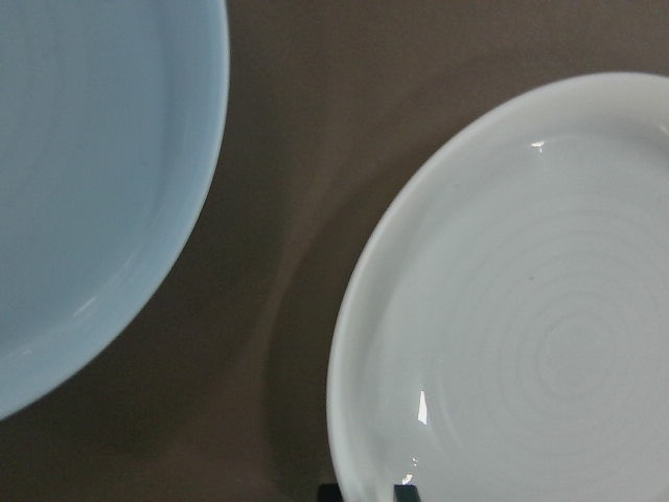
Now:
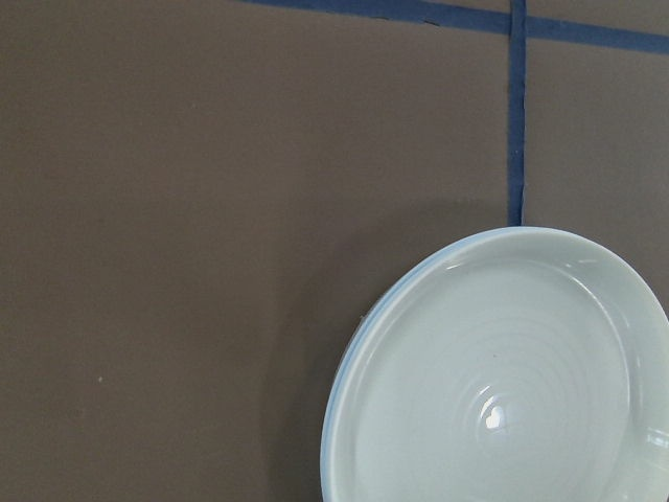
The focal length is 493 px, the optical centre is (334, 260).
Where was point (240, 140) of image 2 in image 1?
out of view
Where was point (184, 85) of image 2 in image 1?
out of view
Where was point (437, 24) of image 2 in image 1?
out of view
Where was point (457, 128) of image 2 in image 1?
out of view
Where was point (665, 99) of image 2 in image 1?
out of view
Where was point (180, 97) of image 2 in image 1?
out of view
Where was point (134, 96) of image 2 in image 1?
out of view
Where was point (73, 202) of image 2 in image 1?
out of view
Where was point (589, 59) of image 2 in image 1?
out of view
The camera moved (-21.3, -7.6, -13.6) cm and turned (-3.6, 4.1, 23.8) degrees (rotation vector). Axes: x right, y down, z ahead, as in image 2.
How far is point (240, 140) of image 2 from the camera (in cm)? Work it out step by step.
In image 1: out of view, so can't triangulate
Estimated depth ~ 19.6 cm
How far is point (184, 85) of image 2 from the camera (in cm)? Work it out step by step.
In image 1: out of view, so can't triangulate
Estimated depth ~ 18.8 cm
